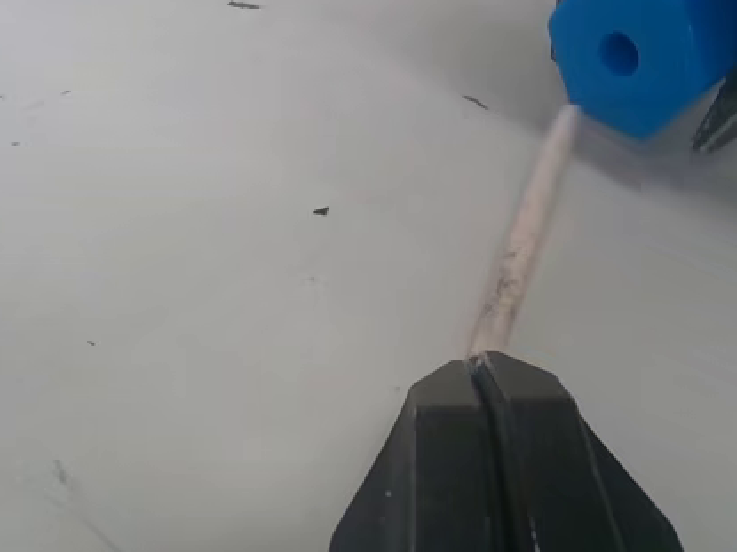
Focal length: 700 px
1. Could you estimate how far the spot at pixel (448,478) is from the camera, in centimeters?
6.4 cm
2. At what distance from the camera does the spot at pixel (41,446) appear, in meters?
0.106 m
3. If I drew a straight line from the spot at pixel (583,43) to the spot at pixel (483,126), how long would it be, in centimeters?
2.7 cm
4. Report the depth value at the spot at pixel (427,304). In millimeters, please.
120 mm
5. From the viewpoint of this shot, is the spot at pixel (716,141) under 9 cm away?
No
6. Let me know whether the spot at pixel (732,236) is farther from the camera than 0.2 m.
No
